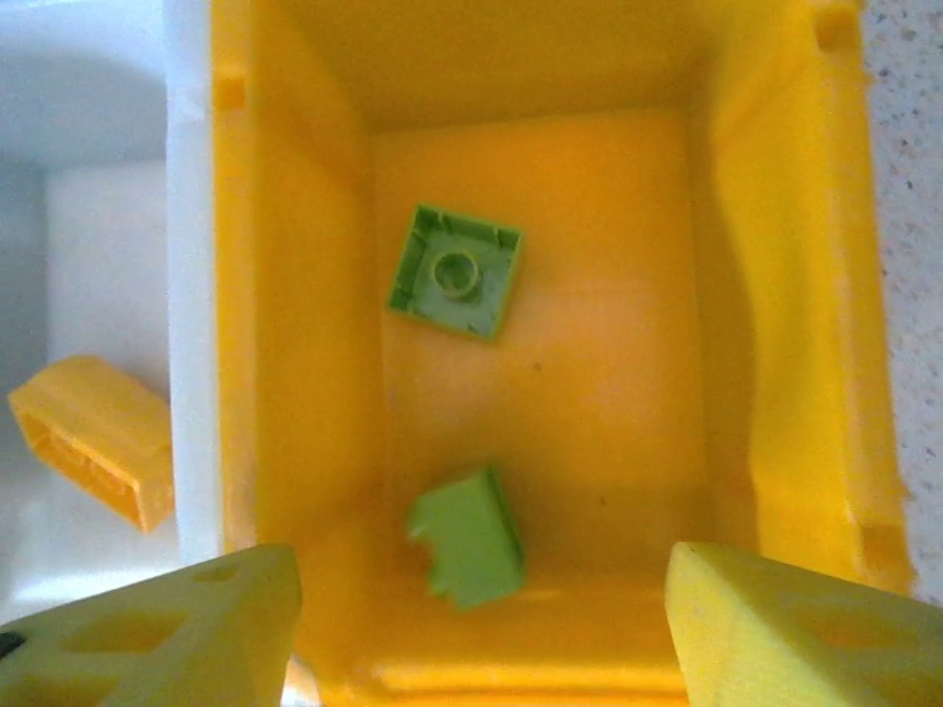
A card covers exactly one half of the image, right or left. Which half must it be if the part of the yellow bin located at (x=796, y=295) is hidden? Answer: Right
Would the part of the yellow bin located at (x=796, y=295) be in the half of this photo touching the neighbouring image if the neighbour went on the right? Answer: Yes
